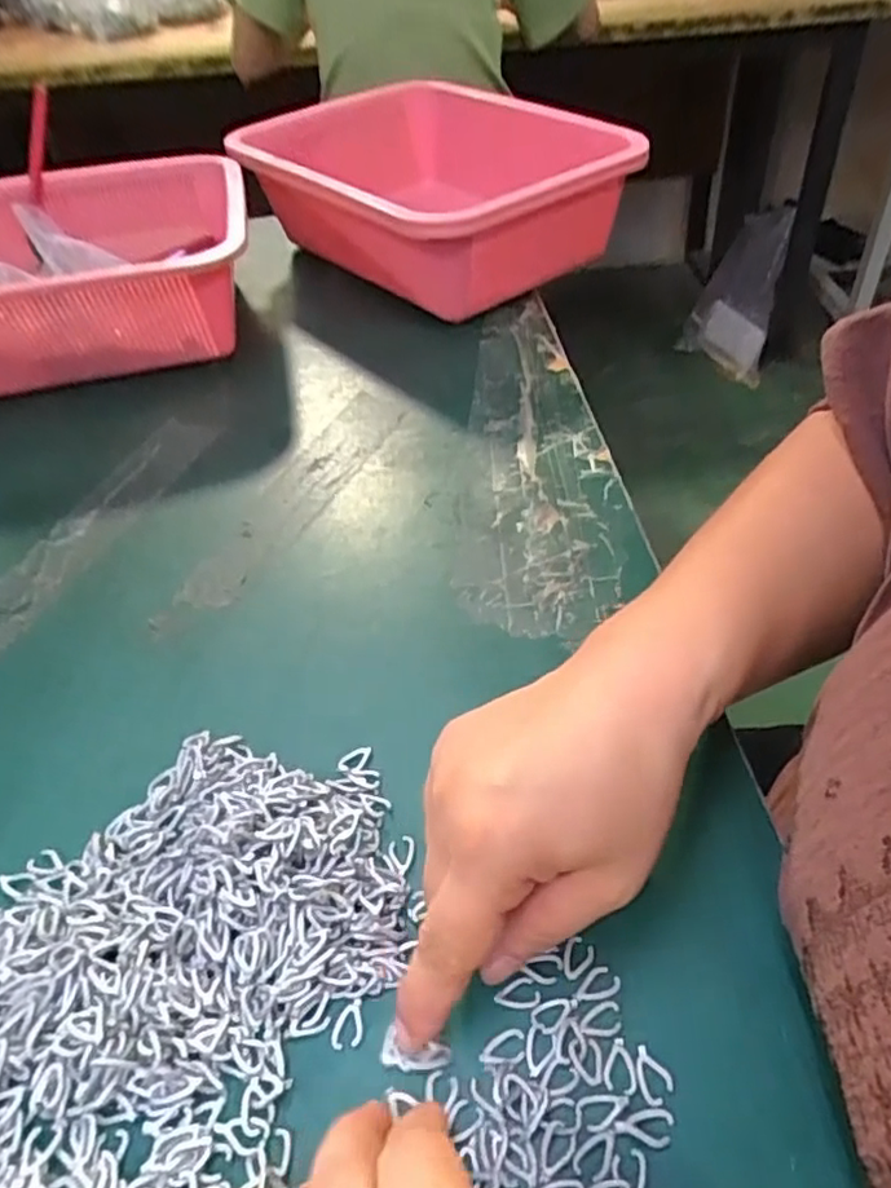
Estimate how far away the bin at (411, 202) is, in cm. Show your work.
Edges: (223, 143), (610, 239)
True size ≈ 32.0 cm
Size in the image = √((610 - 223)² + (239 - 143)²) = 399 px
Focal length ≈ 760 px
Depth = focal length × true size / size in the image = 760 × 32.0 / 399 = 61.0 cm
